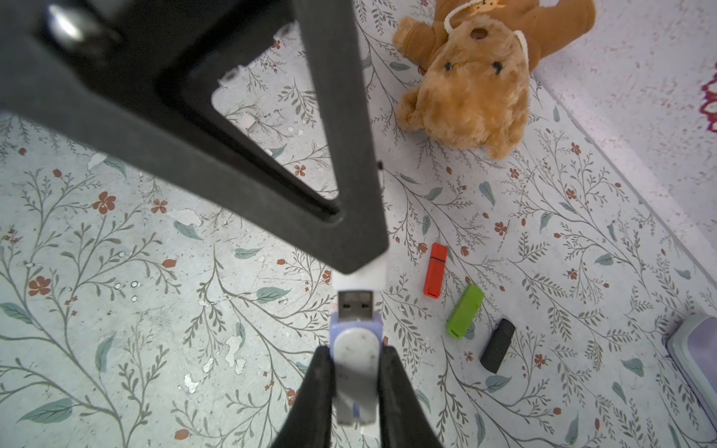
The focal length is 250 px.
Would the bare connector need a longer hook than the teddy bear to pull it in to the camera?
no
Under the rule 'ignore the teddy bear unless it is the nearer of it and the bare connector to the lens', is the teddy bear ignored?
yes
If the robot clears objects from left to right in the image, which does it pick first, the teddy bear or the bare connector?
the bare connector
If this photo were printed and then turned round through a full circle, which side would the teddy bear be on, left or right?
right
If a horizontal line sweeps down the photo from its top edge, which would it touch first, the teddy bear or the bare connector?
the teddy bear
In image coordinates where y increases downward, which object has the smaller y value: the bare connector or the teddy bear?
the teddy bear
